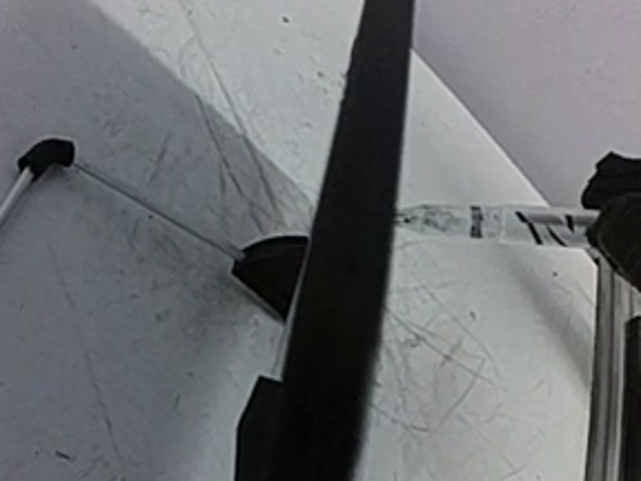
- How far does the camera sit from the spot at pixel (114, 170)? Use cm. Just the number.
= 31.8
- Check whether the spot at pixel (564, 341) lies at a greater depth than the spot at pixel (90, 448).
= yes
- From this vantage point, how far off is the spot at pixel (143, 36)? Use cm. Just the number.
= 38.1
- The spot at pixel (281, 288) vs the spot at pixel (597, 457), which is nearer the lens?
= spot at pixel (281, 288)
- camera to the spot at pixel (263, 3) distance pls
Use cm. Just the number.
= 49.2
